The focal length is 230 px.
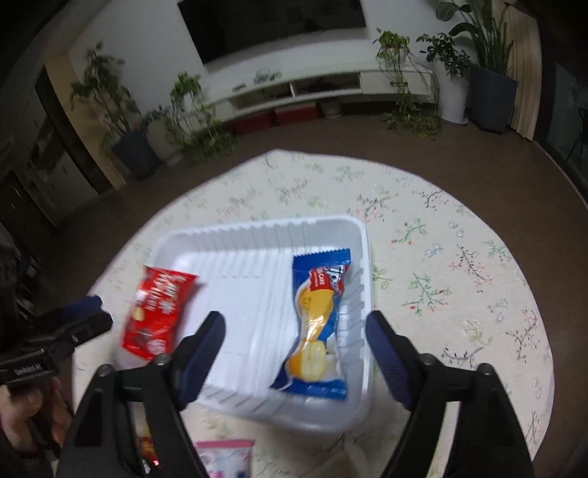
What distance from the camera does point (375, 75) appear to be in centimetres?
110.5

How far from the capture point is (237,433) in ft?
0.488

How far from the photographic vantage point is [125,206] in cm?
173.8

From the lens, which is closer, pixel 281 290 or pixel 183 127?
pixel 281 290

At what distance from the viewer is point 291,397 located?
161mm

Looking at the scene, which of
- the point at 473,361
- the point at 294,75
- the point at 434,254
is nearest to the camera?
the point at 473,361

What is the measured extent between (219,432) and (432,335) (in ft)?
0.672

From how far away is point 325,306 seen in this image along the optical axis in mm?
168

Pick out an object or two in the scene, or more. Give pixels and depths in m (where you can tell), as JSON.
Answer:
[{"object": "white ribbed tray", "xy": [257, 235], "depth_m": 0.259}, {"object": "pink packet", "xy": [223, 455]}, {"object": "red chocolate-ball packet", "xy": [156, 312], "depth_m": 0.207}]

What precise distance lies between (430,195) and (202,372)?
31.2cm

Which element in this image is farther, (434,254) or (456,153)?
(456,153)

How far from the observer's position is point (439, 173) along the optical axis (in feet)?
3.067

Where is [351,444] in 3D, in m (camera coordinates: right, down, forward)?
(0.044, 0.148, 0.126)

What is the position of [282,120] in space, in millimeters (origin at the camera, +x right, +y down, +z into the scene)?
(-102, -1124, 1636)

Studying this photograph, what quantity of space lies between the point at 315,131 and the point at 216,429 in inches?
66.91

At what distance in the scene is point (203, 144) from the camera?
1737 mm

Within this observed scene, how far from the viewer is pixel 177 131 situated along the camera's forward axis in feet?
5.350

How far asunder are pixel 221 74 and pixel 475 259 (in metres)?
2.169
